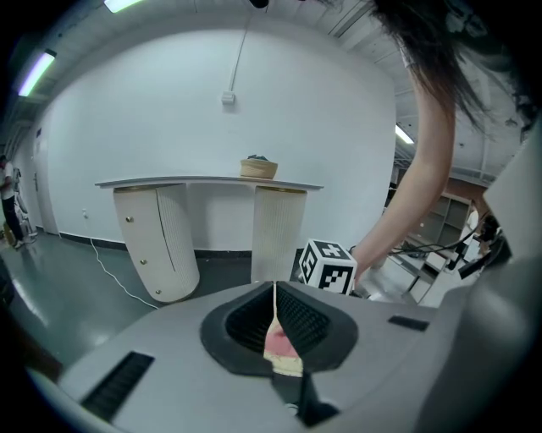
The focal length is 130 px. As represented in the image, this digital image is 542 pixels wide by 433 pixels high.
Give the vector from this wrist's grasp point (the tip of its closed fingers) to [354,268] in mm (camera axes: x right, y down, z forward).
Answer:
(117, 25, 57)

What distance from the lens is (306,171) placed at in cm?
105.1

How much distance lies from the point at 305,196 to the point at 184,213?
2.192 feet

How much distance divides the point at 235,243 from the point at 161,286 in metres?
0.682

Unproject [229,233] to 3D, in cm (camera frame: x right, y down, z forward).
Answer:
(-37.3, 15.1, 109.6)

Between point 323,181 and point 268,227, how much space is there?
782 mm

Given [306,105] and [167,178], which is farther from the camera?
[306,105]

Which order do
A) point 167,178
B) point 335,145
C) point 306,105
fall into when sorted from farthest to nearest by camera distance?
point 335,145 → point 306,105 → point 167,178

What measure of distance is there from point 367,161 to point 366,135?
0.278 m

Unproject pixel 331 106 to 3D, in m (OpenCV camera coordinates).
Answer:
(0.546, -1.013, 0.894)

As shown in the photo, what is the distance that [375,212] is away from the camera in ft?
4.630

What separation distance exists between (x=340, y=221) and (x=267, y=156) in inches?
40.59

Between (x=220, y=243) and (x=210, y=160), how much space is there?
72.2cm

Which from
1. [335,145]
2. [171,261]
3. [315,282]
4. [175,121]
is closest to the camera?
[315,282]

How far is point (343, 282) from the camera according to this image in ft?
0.548

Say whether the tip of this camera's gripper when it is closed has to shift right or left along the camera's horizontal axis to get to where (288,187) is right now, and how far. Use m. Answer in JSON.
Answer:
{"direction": "right", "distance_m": 0.059}

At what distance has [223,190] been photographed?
0.963m

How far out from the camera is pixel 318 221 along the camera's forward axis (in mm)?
1249

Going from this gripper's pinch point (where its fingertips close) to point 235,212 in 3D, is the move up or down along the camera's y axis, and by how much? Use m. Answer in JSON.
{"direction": "up", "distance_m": 0.089}

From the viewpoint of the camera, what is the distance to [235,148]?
888 mm

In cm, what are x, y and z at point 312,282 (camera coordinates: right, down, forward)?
(6.0, 9.8, 17.2)

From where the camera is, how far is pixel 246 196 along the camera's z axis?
3.327 ft

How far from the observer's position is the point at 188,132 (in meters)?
0.765

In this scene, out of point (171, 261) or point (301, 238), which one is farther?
point (301, 238)

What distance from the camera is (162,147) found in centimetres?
74.8

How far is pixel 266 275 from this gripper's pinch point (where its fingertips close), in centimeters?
71.3

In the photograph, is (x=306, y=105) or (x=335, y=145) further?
(x=335, y=145)
